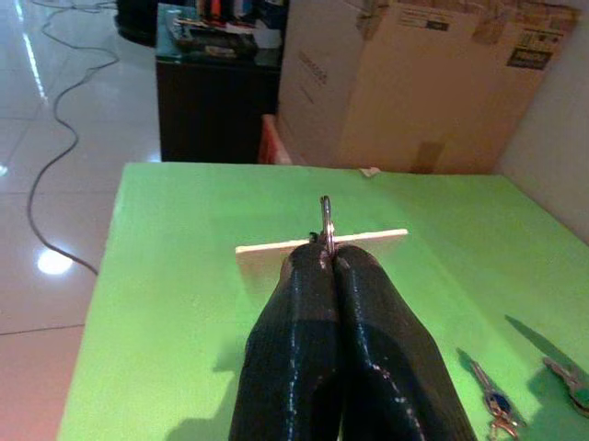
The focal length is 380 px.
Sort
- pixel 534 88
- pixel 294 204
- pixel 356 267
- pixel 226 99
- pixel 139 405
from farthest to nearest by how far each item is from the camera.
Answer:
pixel 226 99, pixel 534 88, pixel 294 204, pixel 139 405, pixel 356 267

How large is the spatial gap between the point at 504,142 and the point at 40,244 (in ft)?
3.689

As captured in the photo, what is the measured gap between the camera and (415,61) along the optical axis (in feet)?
1.580

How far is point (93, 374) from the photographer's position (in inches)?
10.02

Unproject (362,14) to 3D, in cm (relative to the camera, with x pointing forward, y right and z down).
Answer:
(45.8, 7.9, -25.6)

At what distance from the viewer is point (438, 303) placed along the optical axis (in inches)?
14.44

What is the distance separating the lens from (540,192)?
1.931 ft

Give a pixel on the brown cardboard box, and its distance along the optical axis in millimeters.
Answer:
(414,83), 502 millimeters

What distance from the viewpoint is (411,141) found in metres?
0.568

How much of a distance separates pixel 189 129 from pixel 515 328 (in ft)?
2.446

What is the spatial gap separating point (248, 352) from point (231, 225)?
1.142ft

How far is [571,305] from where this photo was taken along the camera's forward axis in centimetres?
40.2

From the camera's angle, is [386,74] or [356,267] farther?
[386,74]

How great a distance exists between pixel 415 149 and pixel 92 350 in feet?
1.631

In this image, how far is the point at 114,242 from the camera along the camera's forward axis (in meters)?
0.359

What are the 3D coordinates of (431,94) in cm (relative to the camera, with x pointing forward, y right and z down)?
(52.0, 18.6, -17.8)

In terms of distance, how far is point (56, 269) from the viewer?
95.7cm

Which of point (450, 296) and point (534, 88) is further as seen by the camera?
point (534, 88)
